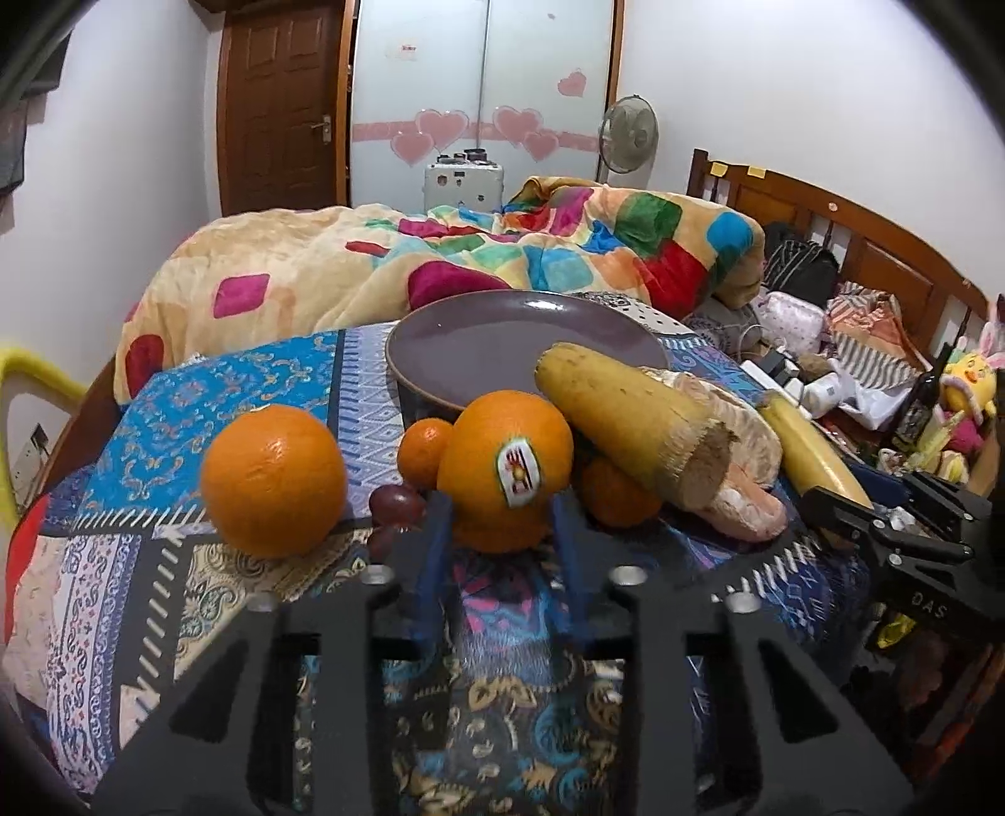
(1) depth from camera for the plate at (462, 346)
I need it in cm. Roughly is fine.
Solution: 28 cm
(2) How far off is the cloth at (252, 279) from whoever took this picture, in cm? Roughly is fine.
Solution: 47 cm
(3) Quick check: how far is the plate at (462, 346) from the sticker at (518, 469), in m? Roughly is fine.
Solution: 0.18 m
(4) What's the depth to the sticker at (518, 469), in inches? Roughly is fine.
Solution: 5 in
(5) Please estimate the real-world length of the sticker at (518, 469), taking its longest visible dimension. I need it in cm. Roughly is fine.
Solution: 2 cm
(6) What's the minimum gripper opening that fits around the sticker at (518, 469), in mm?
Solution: 13 mm
